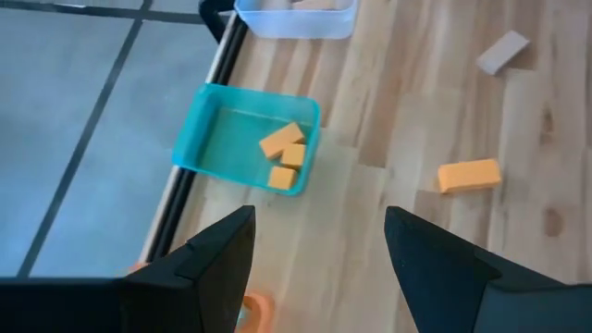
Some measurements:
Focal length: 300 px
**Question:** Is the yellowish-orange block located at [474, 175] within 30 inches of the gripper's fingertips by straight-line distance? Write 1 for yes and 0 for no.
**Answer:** 1

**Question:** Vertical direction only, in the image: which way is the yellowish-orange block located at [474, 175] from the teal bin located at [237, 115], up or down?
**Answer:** down

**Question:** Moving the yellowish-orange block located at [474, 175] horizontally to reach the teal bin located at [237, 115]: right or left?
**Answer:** left

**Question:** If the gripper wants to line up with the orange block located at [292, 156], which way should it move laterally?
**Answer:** left

